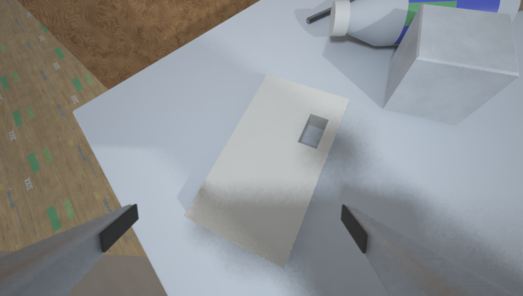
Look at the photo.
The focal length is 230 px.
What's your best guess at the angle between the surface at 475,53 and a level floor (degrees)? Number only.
0
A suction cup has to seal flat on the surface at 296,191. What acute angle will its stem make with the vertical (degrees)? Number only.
0
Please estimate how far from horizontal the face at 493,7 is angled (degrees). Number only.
43
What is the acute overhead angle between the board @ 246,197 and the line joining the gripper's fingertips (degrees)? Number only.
65
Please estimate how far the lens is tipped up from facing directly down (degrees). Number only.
26
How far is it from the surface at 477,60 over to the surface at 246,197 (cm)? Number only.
17
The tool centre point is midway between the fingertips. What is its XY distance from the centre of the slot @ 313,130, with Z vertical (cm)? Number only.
9
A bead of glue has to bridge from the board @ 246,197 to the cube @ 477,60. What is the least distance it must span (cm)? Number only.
3
